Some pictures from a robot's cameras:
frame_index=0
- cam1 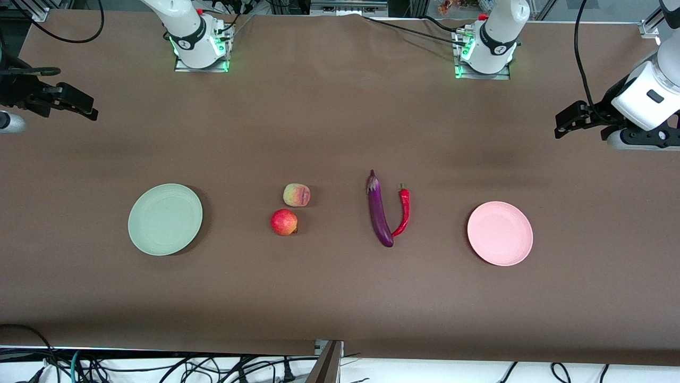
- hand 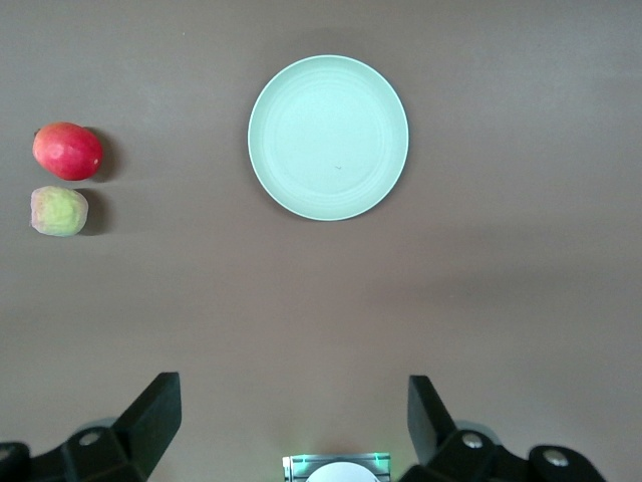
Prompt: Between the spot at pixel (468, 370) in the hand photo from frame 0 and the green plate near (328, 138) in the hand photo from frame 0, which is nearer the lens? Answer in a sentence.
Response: The green plate near (328, 138) in the hand photo from frame 0 is nearer.

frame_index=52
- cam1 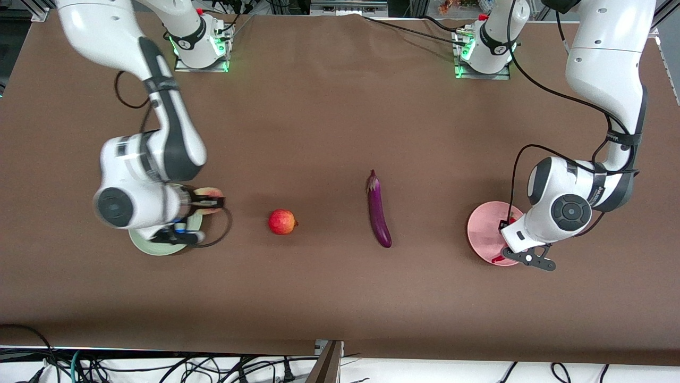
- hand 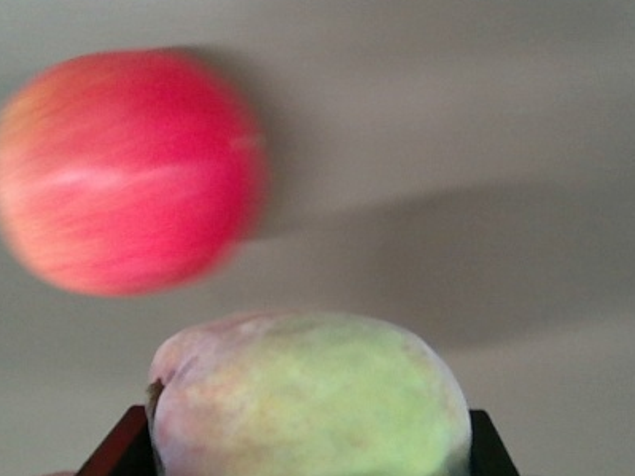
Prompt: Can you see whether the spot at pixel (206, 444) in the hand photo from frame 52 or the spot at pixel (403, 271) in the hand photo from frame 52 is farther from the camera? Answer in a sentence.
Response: My answer is the spot at pixel (403, 271) in the hand photo from frame 52.

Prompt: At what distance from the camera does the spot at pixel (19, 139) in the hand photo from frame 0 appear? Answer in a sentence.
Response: The spot at pixel (19, 139) in the hand photo from frame 0 sits about 22.3 inches away.

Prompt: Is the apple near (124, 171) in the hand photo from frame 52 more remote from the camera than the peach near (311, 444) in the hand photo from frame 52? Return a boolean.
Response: true

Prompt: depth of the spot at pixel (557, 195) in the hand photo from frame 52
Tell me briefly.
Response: I'd estimate 9.1 inches.

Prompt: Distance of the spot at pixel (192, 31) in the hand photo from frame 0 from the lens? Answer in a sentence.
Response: The camera is 21.0 inches from the spot at pixel (192, 31) in the hand photo from frame 0.

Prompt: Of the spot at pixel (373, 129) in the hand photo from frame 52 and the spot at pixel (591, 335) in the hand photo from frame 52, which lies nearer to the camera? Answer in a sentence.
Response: That's the spot at pixel (373, 129) in the hand photo from frame 52.

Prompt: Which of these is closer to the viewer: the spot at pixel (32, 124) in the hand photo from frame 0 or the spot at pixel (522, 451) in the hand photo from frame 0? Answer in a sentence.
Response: The spot at pixel (32, 124) in the hand photo from frame 0 is closer to the camera.

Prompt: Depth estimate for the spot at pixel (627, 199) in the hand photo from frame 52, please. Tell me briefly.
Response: Roughly 9.1 inches from the viewpoint.

